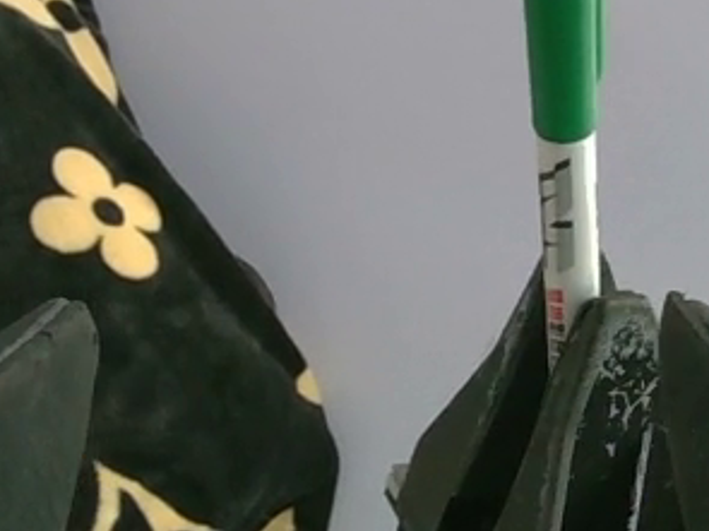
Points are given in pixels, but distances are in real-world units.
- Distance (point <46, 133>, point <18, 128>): 2.1 centimetres
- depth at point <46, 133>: 73.3 centimetres
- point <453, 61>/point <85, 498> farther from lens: Point <453, 61>
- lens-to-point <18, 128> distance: 72.0 centimetres
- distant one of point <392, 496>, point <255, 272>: Point <255, 272>
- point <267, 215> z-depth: 91.4 centimetres
